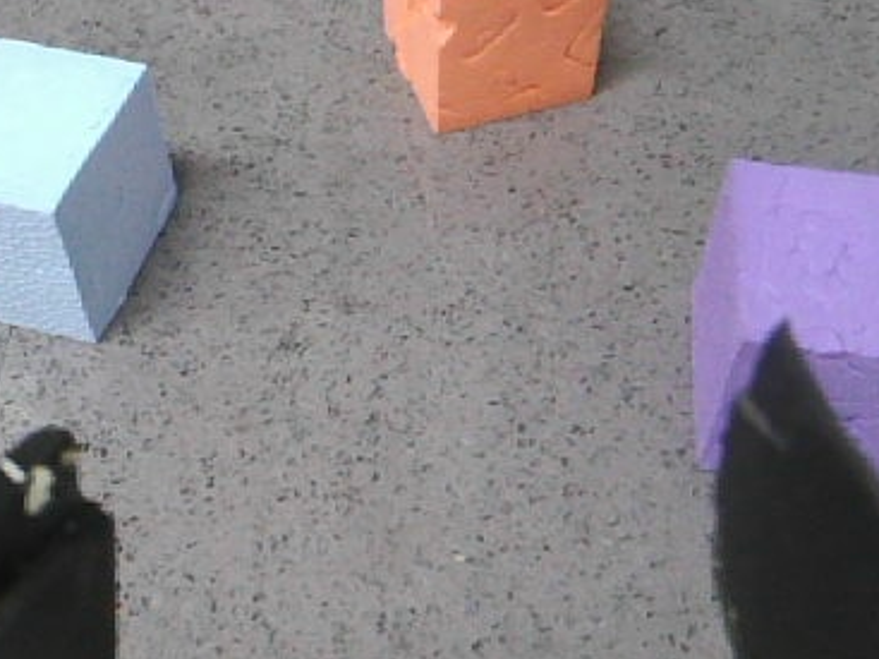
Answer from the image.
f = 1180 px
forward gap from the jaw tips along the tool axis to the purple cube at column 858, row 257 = 16.8 cm
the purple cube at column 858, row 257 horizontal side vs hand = right
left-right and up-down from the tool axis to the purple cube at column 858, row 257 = 11.3 cm to the right, then 4.9 cm down
